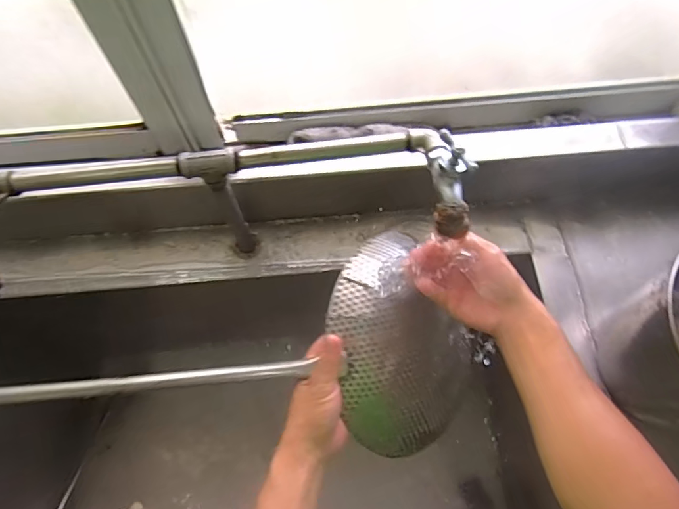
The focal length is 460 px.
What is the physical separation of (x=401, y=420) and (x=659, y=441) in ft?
4.756

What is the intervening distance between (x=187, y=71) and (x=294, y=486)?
0.525 meters

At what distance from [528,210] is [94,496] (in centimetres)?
90.4

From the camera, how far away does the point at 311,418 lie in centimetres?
46.3

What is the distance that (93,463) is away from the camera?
0.838m

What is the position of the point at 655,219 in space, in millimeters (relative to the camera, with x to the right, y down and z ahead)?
(482, -54, 685)

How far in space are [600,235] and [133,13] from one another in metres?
0.688

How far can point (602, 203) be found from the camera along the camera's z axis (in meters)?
0.691

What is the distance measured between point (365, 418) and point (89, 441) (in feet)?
1.966

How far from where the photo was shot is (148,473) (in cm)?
88.2

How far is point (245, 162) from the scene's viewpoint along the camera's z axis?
20.19 inches

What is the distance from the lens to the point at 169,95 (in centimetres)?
63.6

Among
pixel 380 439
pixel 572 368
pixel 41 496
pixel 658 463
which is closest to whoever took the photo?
pixel 658 463

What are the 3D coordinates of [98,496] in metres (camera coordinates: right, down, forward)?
(-0.439, 0.442, 0.838)

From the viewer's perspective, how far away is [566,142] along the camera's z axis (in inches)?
25.64

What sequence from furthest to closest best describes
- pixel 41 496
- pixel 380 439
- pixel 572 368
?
pixel 41 496 > pixel 380 439 > pixel 572 368

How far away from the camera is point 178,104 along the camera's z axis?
0.653m

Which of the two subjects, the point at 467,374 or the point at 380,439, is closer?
the point at 380,439

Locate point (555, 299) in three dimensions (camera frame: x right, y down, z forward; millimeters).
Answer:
(308, 65, 641)

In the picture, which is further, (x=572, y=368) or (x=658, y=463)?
(x=572, y=368)

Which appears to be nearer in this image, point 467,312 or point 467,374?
point 467,312

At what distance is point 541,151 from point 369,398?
43.4cm

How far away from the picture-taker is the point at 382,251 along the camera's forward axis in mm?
545
